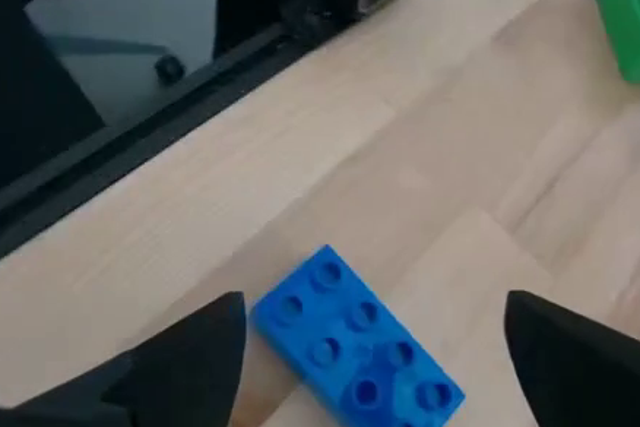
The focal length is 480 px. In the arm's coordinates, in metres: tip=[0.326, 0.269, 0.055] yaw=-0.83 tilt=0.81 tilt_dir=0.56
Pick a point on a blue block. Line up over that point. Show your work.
Blue block: pixel (357, 359)
Going straight down, the gripper lands at: (342, 339)
Offset right in the picture: about 0.004 m
Offset up in the picture: about -0.005 m
Picture right, in the arm's axes = (cos(yaw), sin(yaw)) = (cos(-0.83), sin(-0.83)) = (0.675, -0.738)
Picture up, in the arm's axes = (-sin(yaw), cos(yaw)) = (0.738, 0.675)
Move = offset right * picture right + offset up * picture up = 0.004 * (0.675, -0.738) + (-0.005) * (0.738, 0.675) = (-0.001, -0.006) m
Target = tip + move = (0.326, 0.269) + (-0.001, -0.006) = (0.325, 0.263) m
Distance to move = sqrt((-0.001)^2 + (-0.006)^2) = 0.006 m
Lined up to begin with (within 0.02 m)? 0.006 < 0.02, so yes
